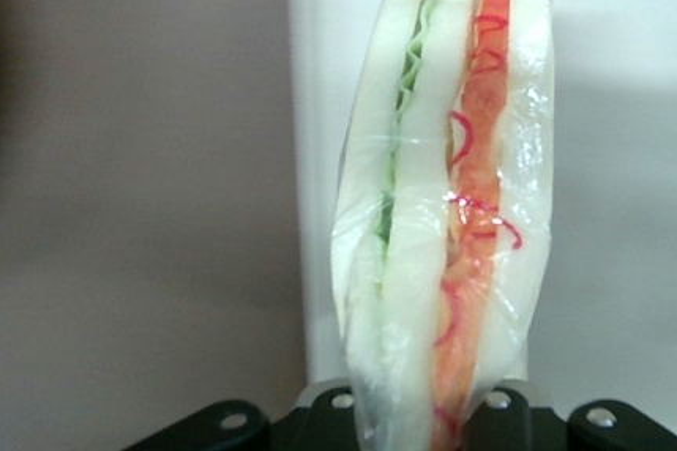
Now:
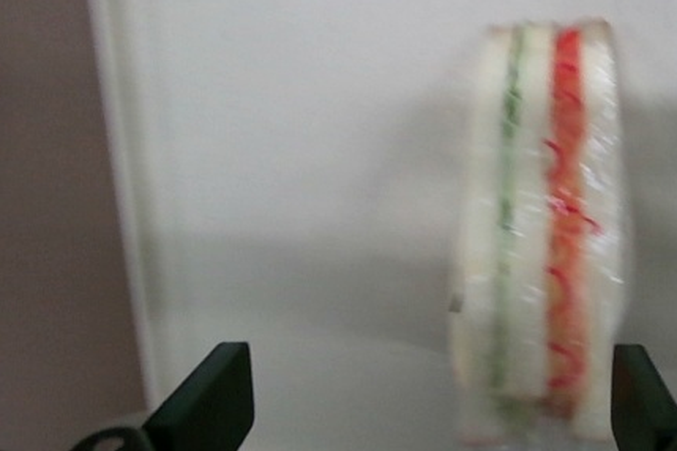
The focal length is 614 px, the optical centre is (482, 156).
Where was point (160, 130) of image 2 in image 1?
[344, 114]
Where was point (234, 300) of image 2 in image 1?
hidden
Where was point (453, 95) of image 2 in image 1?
[623, 89]
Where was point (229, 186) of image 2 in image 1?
hidden
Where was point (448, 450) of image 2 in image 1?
hidden
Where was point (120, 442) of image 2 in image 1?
on the gripper
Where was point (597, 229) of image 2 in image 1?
moved
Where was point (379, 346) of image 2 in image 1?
hidden
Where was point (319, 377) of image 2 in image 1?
hidden
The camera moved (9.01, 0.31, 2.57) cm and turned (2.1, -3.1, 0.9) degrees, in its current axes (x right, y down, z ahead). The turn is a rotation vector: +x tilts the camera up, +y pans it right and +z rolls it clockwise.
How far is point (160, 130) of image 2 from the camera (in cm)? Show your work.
Match in image 1: (344, 114)
Lens distortion: small
Without the rotation = (344, 114) rotated by (-2.1, 3.1, -0.9) degrees = (378, 139)
Parallax in x = 378 − 160 = 218 px
Pixels from centre = 378 − 482 = -104 px
Depth = (focal length × move right − pixels from centre × move ahead) ÷ parallax = (614 × 9.01 − (-104) × 2.57) ÷ 218 = (5532.14 − (-267.28)) ÷ 218 = 5799.42 ÷ 218 = 26.6 cm
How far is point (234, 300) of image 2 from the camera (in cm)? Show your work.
Match in image 1: hidden, so can't triangulate
Depth ≈ 28.2 cm
